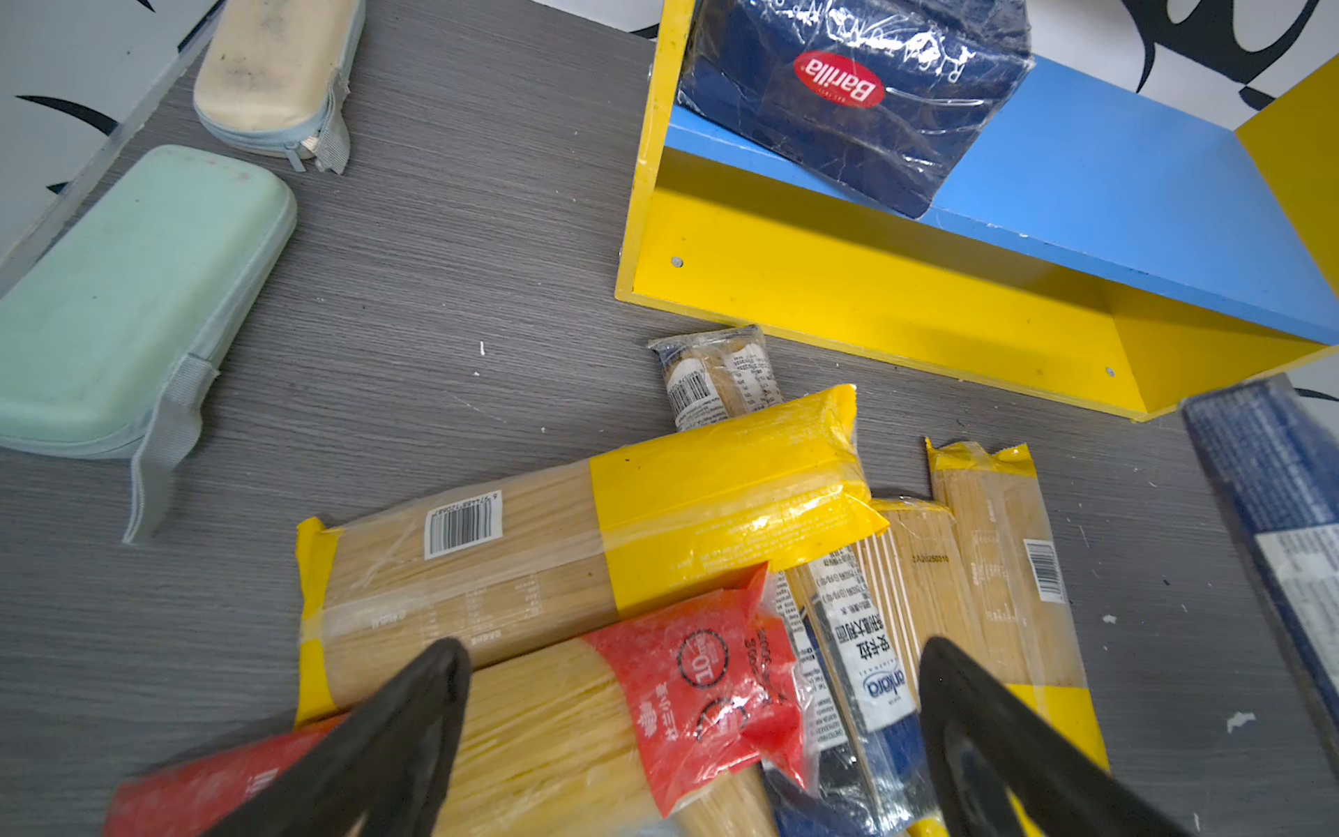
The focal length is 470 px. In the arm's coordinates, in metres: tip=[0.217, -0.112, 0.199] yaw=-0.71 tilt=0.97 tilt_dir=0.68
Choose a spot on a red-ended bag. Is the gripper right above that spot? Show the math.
Red-ended bag: pixel (580, 723)
Where the gripper would land: (610, 665)
Offset right in the image ≈ -0.011 m
Offset up in the image ≈ -0.018 m
Image right, in the arm's axes = (cos(yaw), sin(yaw)) = (cos(-0.71), sin(-0.71)) = (0.758, -0.652)
Image up, in the arm's axes = (-sin(yaw), cos(yaw)) = (0.652, 0.758)
Move = offset right × image right + offset up × image up = -0.011 × (0.758, -0.652) + (-0.018) × (0.652, 0.758) = (-0.020, -0.006) m
Target = tip + move = (0.217, -0.112) + (-0.020, -0.006) = (0.197, -0.118) m
Length of the move = √((-0.020)² + (-0.006)²) = 0.021 m
Lined up (within 0.02 m)? 0.021 ≥ 0.02, so no
